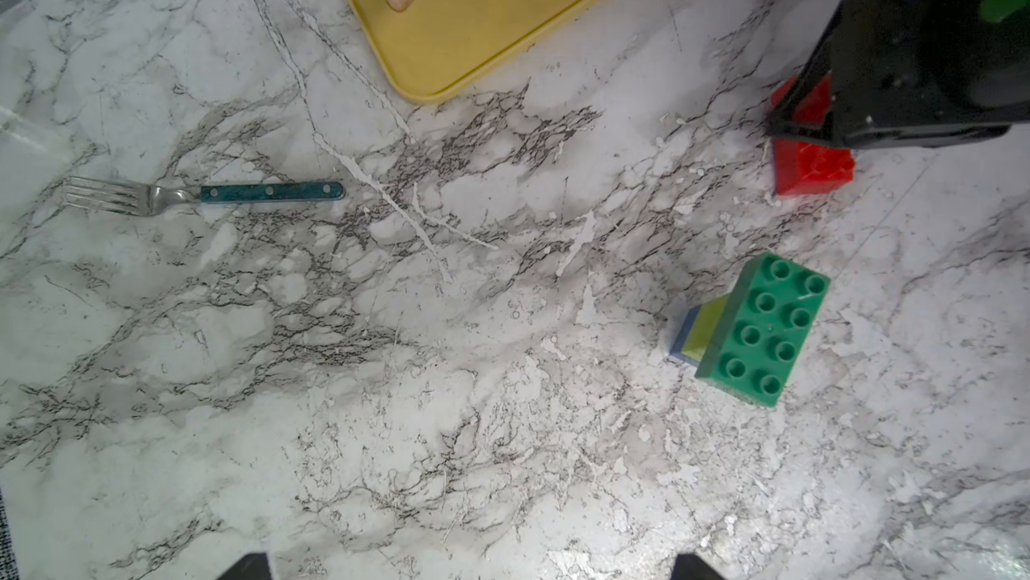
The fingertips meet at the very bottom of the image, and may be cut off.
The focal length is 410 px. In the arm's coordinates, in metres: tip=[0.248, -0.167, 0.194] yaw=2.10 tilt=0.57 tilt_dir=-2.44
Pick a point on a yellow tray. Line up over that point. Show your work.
Yellow tray: pixel (483, 8)
Spot straight below the gripper: (493, 448)
Gap right in the image ≈ -0.003 m
Gap up in the image ≈ 0.294 m
Image right, in the arm's axes = (cos(yaw), sin(yaw)) = (cos(2.10), sin(2.10)) = (-0.505, 0.863)
Image up, in the arm's axes = (-sin(yaw), cos(yaw)) = (-0.863, -0.505)
Move = gap right * image right + gap up * image up = -0.003 * (-0.505, 0.863) + 0.294 * (-0.863, -0.505) = (-0.252, -0.151) m
New position = tip + move = (0.248, -0.167) + (-0.252, -0.151) = (-0.004, -0.318) m
Distance to move = sqrt((-0.252)^2 + (-0.151)^2) = 0.294 m
Lined up already (within 0.02 m)? 0.294 >= 0.02, so no
